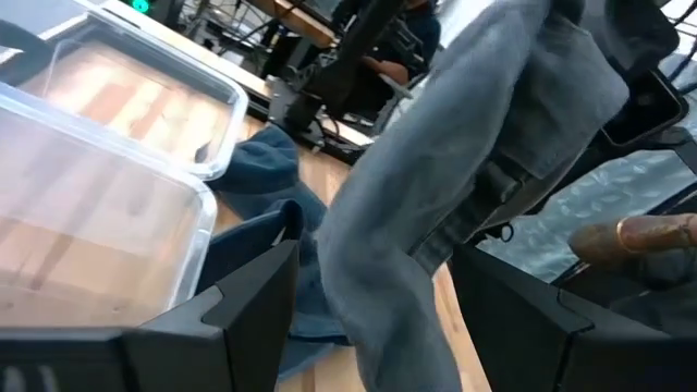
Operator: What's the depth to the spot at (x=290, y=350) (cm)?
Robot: around 36 centimeters
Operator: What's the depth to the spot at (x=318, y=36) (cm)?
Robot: around 157 centimeters
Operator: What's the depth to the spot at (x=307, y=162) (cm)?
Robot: around 71 centimeters
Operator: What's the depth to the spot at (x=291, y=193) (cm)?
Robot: around 53 centimeters
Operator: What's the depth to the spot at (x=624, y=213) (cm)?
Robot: around 235 centimeters
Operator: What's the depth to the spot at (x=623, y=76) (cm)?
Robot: around 21 centimeters
